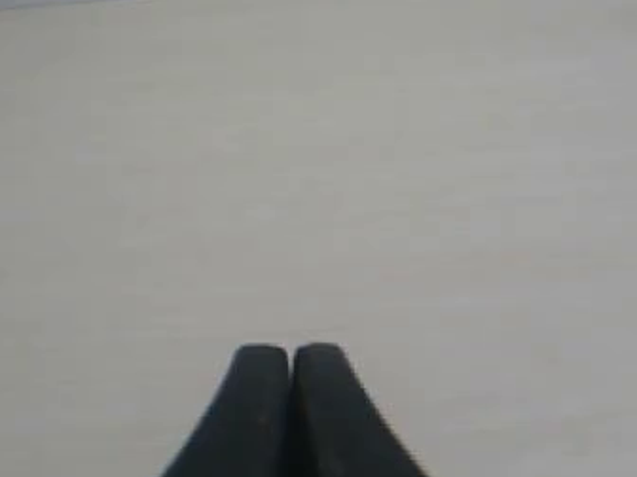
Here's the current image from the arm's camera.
- Can you estimate how far pixel (46, 112) is from pixel (505, 294) in centimeters? Roughly is fine. Write numbers in words.
- thirty-one centimetres
- What distance is pixel (46, 112) from the camera at in centimeters? Roughly is fine. Write numbers in words.
- fifty-six centimetres
- Quick one: depth of pixel (173, 362) in centimeters? Roughly is fine. Write numbers in words.
- forty centimetres
- Work out how far pixel (505, 294) is from the camera's viewpoint. Measure in centimeters. Roughly is fine. Write numbers in words.
- forty-two centimetres
- Give me the range from the camera to pixel (27, 258). Measure in centimeters. Roughly is fine. Write numbers in words.
- forty-six centimetres
